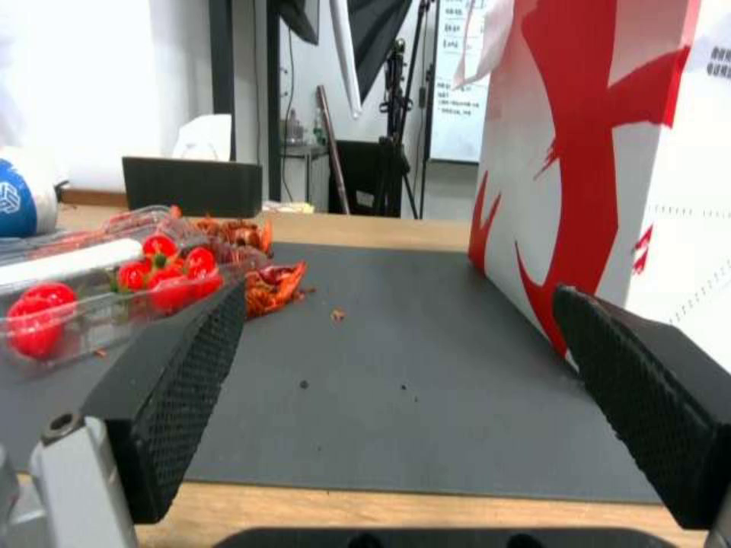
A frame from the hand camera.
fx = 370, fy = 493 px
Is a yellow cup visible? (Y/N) N.
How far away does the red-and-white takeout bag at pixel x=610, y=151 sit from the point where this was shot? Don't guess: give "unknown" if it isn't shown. 9.0 in.
